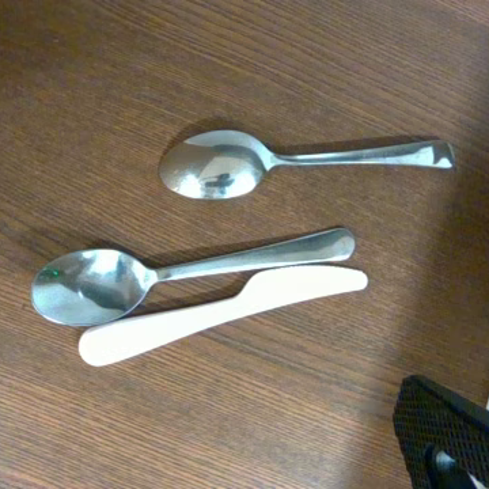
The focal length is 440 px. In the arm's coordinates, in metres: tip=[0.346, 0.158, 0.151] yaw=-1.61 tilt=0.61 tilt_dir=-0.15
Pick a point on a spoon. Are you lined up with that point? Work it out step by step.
Spoon: at (213, 167)
Going straight down, the gripper lands at: (166, 346)
Error right in the picture ~ 0.026 m
Error up in the picture ~ 0.105 m
Picture right, in the arm's axes = (cos(yaw), sin(yaw)) = (cos(-1.61), sin(-1.61)) = (-0.039, -0.999)
Picture up, in the arm's axes = (-sin(yaw), cos(yaw)) = (0.999, -0.039)
Move = error right * picture right + error up * picture up = 0.026 * (-0.039, -0.999) + 0.105 * (0.999, -0.039) = (0.104, -0.030) m
Goal = tip + move = (0.346, 0.158) + (0.104, -0.030) = (0.450, 0.128) m
Distance to move = sqrt(0.104**2 + (-0.030)**2) = 0.108 m
Lined up (within 0.02 m)? 0.108 >= 0.02, so no
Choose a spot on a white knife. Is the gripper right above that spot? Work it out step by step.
White knife: at (277, 287)
Going straight down, the gripper lands at: (166, 346)
Error right in the picture ~ 0.066 m
Error up in the picture ~ 0.035 m
Picture right, in the arm's axes = (cos(yaw), sin(yaw)) = (cos(-1.61), sin(-1.61)) = (-0.039, -0.999)
Picture up, in the arm's axes = (-sin(yaw), cos(yaw)) = (0.999, -0.039)
Move = error right * picture right + error up * picture up = 0.066 * (-0.039, -0.999) + 0.035 * (0.999, -0.039) = (0.032, -0.067) m
Goal = tip + move = (0.346, 0.158) + (0.032, -0.067) = (0.378, 0.091) m
Distance to move = sqrt(0.032**2 + (-0.067)**2) = 0.074 m
Lined up (within 0.02 m)? 0.074 >= 0.02, so no
